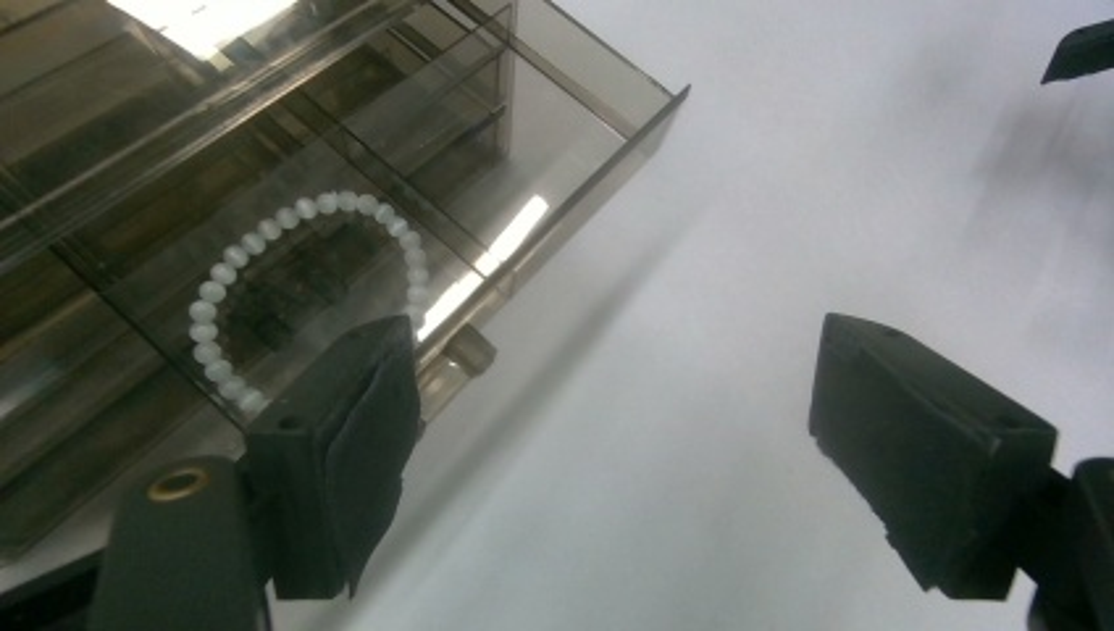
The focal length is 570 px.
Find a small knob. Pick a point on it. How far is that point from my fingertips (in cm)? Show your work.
Where the fingertips would meet: pixel (606, 353), depth ≈ 11.4 cm
Small knob: pixel (463, 353), depth ≈ 14.1 cm
Forward = object depth − fingertip depth = 14.1 − 11.4 = 2.7 cm
Right of the fingertips ≈ -3.3 cm
Down from the fingertips ≈ 0.2 cm
Total distance = √(forward² + right² + down²) = √(2.7² + (-3.3)² + 0.2²) = 4.3 cm
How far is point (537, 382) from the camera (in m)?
0.229
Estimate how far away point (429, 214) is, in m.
0.248
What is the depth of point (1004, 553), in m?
0.066
